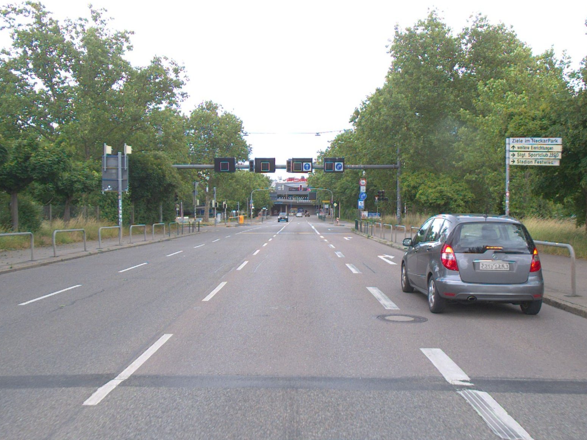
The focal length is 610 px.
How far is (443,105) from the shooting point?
150ft

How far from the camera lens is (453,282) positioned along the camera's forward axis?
890cm

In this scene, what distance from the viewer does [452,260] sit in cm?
898

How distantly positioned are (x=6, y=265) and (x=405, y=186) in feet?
105

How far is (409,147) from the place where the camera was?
1764 inches

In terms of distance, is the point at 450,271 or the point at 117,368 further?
the point at 450,271

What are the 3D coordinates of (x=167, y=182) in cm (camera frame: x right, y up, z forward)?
(-1028, 289, 5004)

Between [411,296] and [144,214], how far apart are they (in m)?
40.9

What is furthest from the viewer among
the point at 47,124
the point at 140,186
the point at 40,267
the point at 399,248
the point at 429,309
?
the point at 140,186

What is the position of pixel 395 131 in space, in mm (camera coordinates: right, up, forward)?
(7902, 6547, 46957)

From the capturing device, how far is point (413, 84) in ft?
155

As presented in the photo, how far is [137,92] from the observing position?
36880 millimetres

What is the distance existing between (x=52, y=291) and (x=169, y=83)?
96.7 ft

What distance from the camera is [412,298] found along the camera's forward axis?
441 inches

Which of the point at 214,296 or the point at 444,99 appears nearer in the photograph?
the point at 214,296

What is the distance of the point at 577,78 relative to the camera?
1722 centimetres

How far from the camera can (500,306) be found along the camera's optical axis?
9.13 m

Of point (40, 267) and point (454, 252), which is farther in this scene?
point (40, 267)

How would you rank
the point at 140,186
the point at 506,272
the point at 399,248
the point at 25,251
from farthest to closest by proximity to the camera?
1. the point at 140,186
2. the point at 399,248
3. the point at 25,251
4. the point at 506,272

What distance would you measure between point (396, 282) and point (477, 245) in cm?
481

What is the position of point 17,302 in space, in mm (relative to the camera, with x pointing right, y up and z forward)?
(-4993, -1414, 11181)

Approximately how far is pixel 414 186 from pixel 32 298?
36436 mm

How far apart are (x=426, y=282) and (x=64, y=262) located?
13786mm
